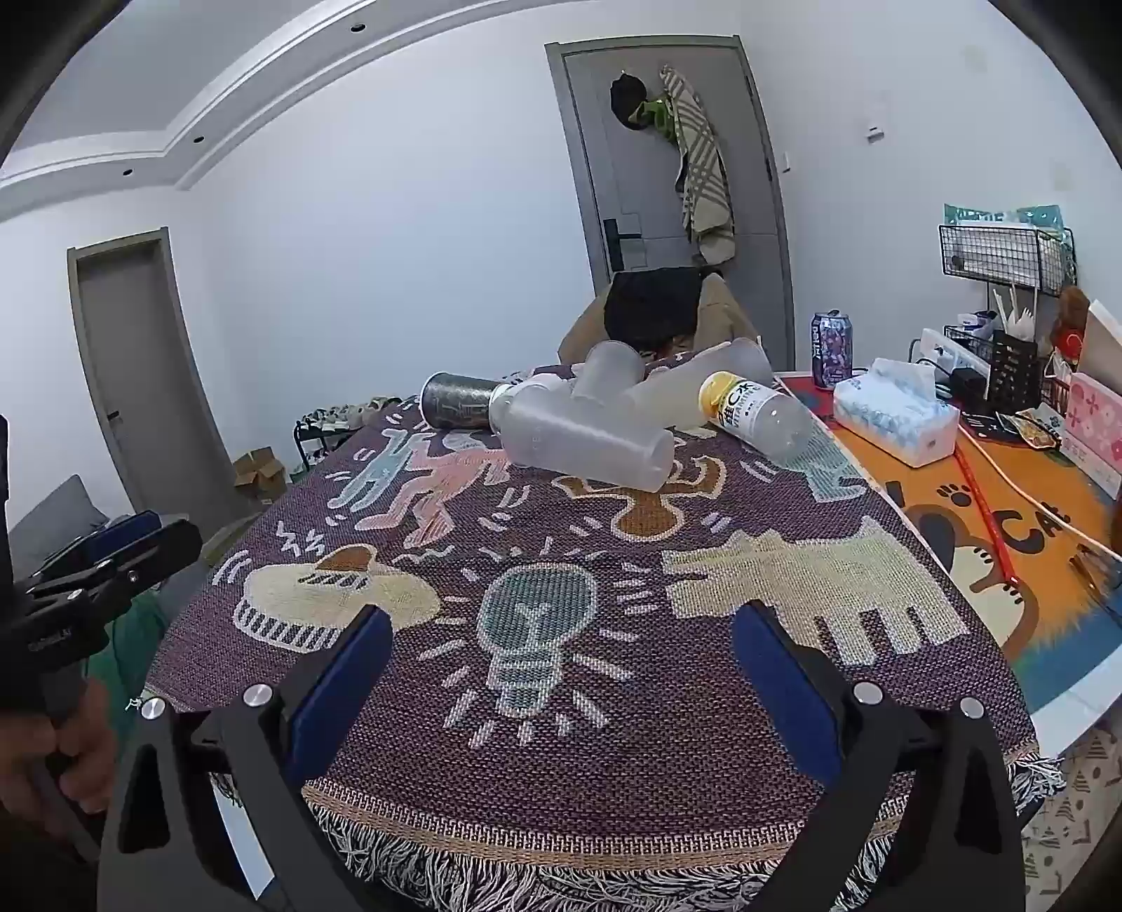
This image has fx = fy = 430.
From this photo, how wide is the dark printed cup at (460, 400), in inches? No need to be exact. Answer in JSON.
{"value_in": 3}
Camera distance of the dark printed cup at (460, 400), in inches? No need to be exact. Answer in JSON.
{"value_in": 23}
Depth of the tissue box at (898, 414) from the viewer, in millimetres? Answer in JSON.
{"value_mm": 333}
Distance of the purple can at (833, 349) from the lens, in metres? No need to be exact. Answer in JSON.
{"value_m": 0.50}
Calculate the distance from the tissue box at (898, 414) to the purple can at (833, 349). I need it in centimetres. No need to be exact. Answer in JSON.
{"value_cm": 21}
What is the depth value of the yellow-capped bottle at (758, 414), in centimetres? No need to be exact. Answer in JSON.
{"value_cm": 37}
